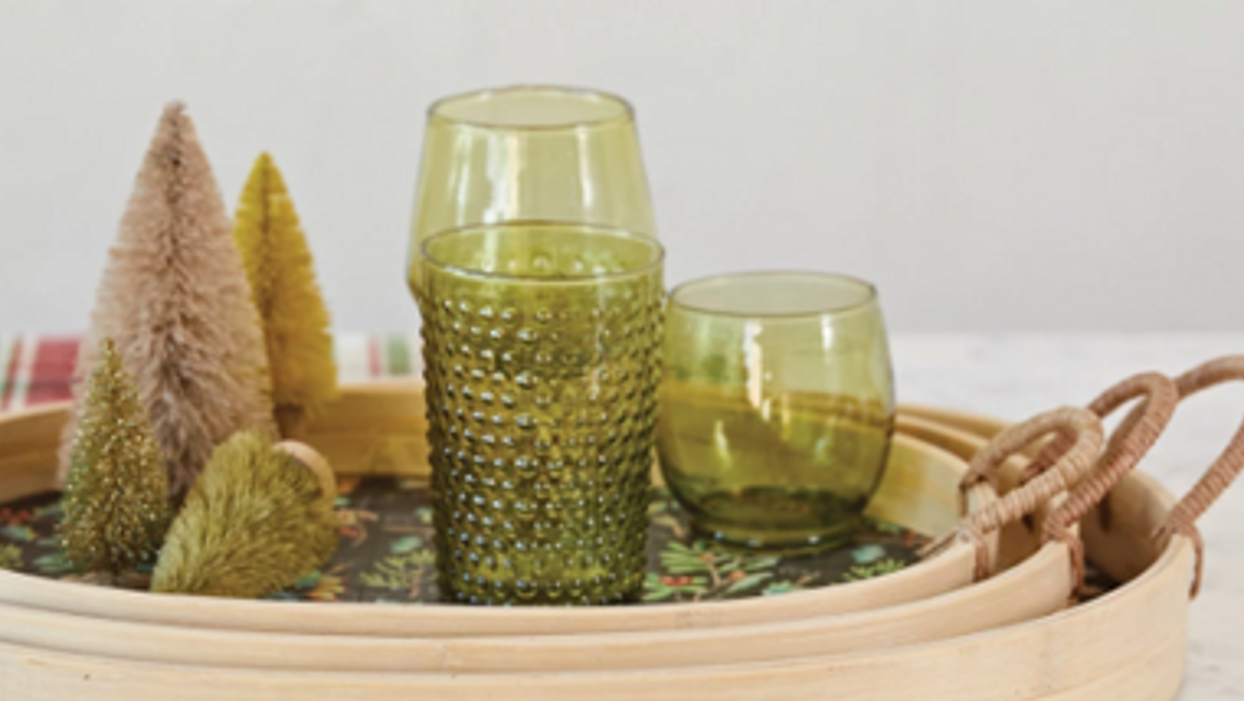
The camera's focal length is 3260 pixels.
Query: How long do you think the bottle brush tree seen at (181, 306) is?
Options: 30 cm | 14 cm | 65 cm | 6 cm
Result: 14 cm
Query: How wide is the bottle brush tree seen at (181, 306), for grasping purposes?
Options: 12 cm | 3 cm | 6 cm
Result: 6 cm
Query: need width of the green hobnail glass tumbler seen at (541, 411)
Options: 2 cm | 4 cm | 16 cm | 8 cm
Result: 8 cm
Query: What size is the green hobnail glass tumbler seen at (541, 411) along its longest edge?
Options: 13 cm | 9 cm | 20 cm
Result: 13 cm
